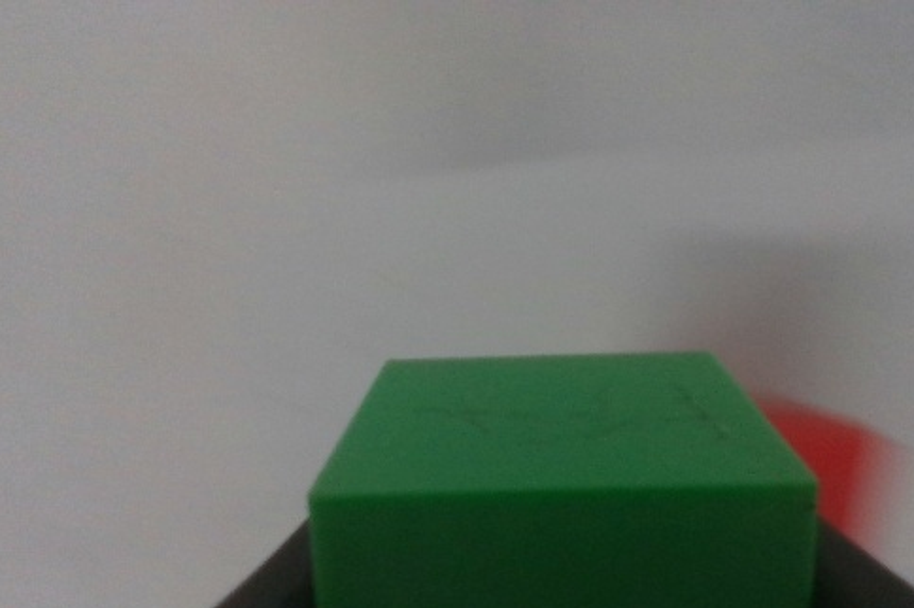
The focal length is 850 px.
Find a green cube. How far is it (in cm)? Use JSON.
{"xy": [563, 497], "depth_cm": 8.9}
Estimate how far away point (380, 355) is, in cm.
22.3
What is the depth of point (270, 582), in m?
0.092
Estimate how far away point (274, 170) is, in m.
0.215
